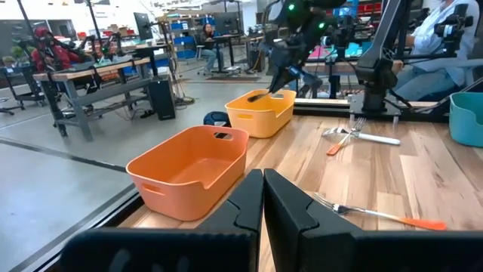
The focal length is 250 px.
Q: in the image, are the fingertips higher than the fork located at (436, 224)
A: Yes.
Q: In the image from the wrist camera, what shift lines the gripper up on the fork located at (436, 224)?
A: 24.7 cm to the right; 16.2 cm down.
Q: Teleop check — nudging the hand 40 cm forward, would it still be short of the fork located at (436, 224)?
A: No.
